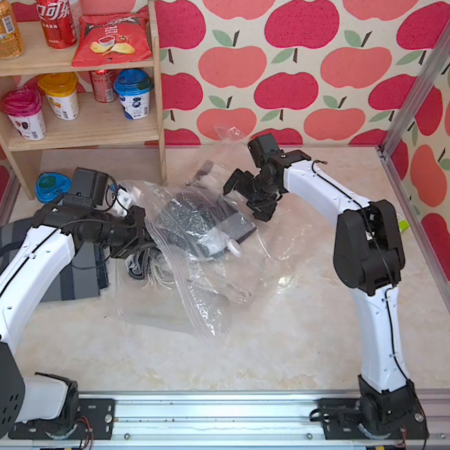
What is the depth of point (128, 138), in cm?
97.4
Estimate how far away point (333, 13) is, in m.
0.95
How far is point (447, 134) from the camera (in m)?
1.00
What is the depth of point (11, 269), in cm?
50.1
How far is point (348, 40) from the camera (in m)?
1.00
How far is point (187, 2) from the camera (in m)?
0.93
